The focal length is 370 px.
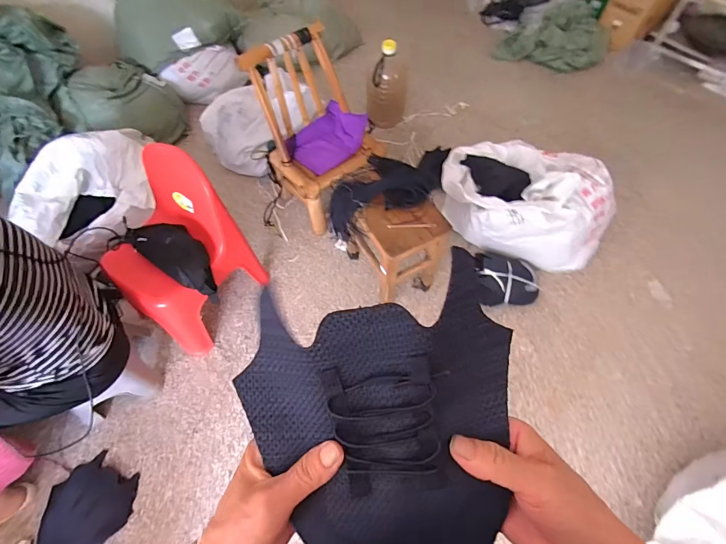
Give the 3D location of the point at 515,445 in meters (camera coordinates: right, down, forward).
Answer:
(0.106, 0.121, 0.261)

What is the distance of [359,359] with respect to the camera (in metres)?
0.26

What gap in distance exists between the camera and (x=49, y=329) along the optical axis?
2.800 ft

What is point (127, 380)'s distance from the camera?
1.19m

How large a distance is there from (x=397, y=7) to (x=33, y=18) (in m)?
1.85

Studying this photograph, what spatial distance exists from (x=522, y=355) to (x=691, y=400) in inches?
22.46

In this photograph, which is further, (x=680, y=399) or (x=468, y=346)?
(x=680, y=399)

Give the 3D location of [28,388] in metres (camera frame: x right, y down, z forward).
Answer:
(-0.798, 0.278, 0.892)

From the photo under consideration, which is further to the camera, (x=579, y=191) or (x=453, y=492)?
(x=579, y=191)

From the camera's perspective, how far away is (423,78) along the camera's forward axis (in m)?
2.20

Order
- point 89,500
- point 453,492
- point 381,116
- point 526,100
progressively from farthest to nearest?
point 526,100 → point 381,116 → point 89,500 → point 453,492

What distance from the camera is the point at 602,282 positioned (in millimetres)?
1513

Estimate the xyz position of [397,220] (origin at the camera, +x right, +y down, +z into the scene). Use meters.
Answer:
(0.105, -0.159, 1.148)

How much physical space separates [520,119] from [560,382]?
1443mm

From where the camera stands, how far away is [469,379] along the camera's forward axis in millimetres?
265

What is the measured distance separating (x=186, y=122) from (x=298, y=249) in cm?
91.0

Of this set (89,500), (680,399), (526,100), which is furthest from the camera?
(526,100)

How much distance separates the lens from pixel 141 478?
3.719 ft

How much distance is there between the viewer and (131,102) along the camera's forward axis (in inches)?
65.70

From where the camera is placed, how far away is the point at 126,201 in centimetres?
137.3

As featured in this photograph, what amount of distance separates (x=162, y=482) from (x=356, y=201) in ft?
3.46

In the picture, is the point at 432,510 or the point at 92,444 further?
the point at 92,444

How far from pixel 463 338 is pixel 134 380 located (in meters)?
1.28
